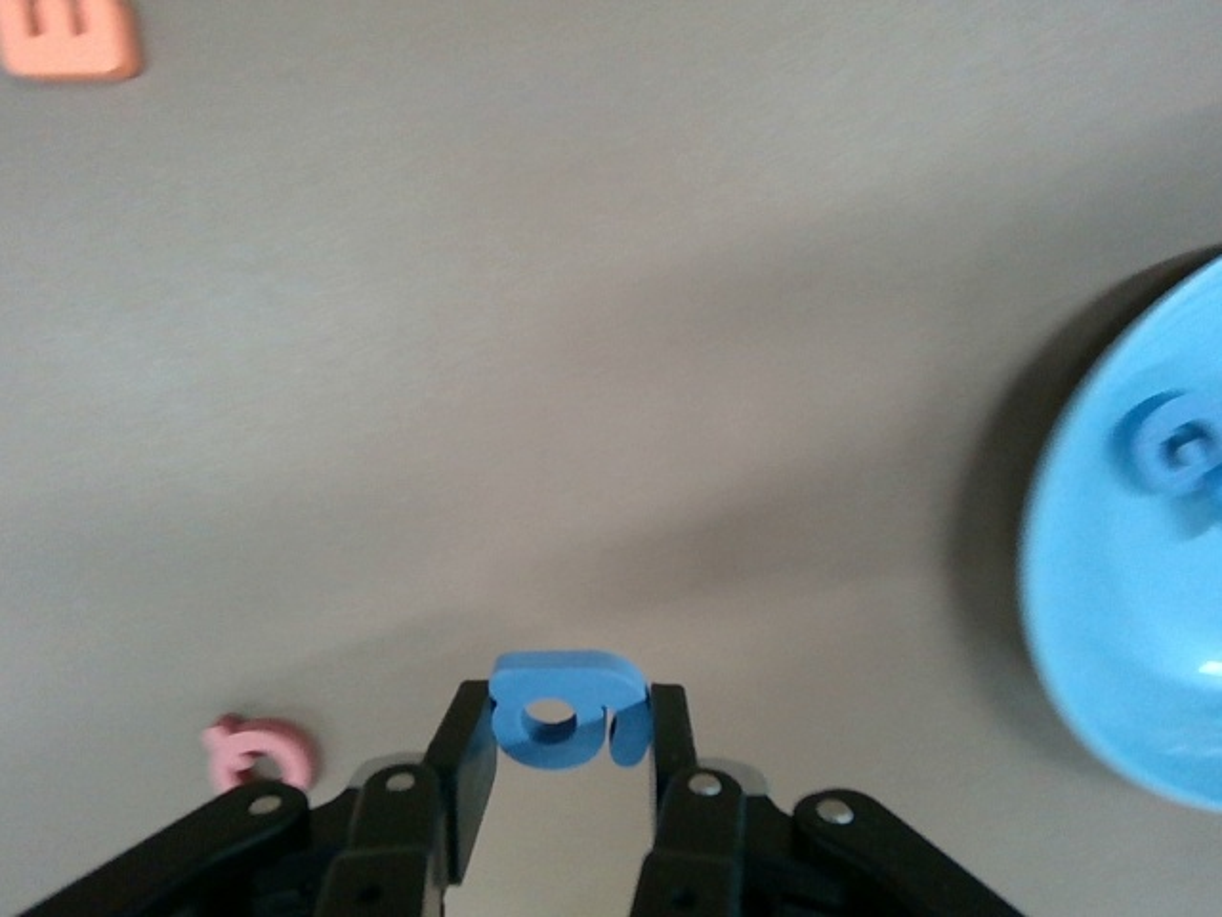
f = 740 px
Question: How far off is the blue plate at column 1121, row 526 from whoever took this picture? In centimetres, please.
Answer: That's 24.4 cm.

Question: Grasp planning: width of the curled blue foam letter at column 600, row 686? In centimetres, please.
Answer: Around 3.2 cm, I'd say.

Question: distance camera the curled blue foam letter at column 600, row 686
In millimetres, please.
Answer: The camera is 149 mm from the curled blue foam letter at column 600, row 686.

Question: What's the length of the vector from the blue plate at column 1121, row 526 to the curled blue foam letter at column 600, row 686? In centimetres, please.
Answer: About 19.8 cm, straight-line.

